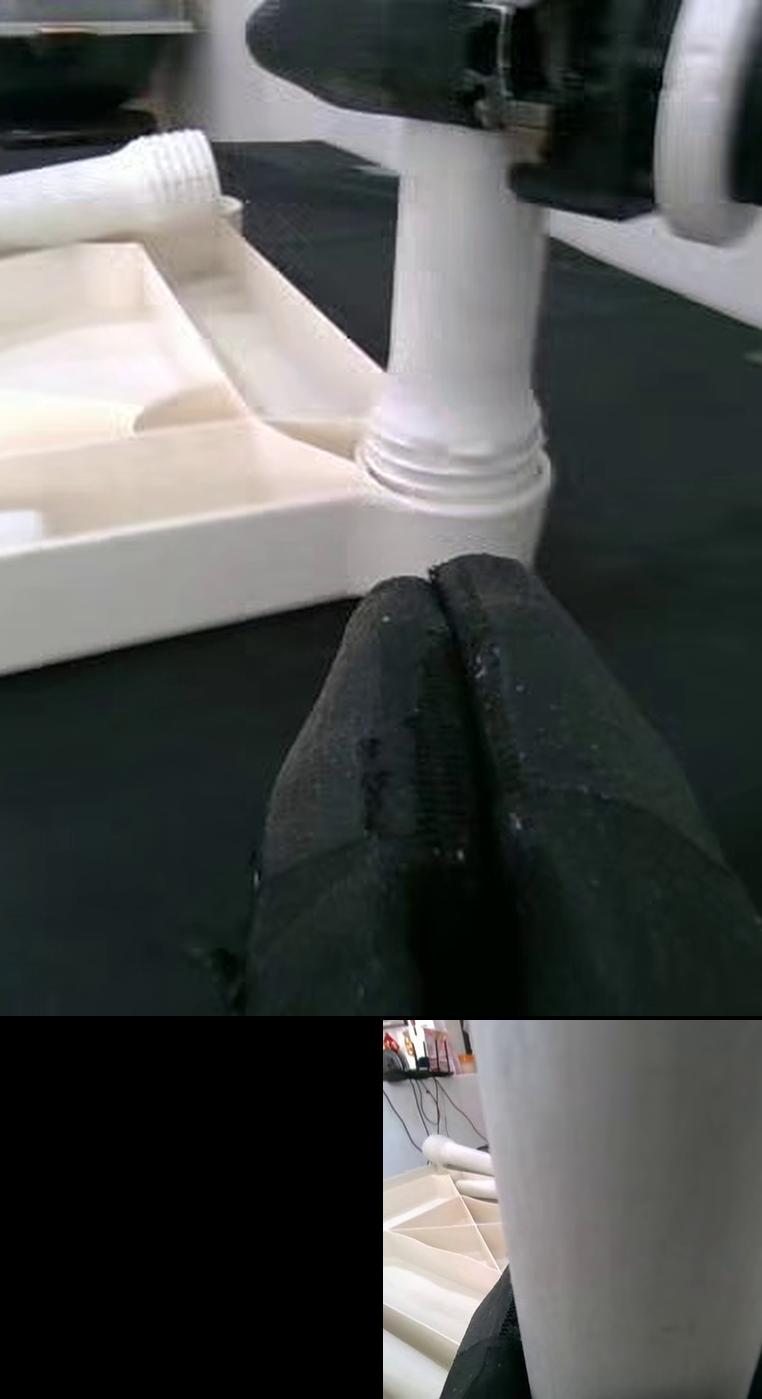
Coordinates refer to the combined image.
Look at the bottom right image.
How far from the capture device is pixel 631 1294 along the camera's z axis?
51 millimetres

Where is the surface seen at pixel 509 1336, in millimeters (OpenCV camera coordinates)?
(-12, 25, 63)

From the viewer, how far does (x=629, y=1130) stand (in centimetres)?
4.2

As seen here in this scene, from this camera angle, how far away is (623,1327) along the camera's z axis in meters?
0.053

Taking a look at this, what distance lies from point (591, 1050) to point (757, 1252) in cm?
3.9

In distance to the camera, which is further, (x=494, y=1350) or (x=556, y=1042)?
(x=494, y=1350)

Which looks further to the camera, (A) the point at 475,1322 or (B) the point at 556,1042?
(A) the point at 475,1322

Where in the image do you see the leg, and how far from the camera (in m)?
(649,1194), 0.045 m

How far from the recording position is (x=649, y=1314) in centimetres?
5.2

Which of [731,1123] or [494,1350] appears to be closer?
[731,1123]

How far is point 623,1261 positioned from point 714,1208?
0.015 metres

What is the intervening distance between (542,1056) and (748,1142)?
3.0cm

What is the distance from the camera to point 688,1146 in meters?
0.042

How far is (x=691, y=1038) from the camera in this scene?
0.123 ft

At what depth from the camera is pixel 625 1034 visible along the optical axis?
0.038 metres

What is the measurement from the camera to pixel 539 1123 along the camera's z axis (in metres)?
0.045

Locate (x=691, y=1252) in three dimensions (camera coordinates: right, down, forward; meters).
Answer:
(0.018, 0.006, 0.048)
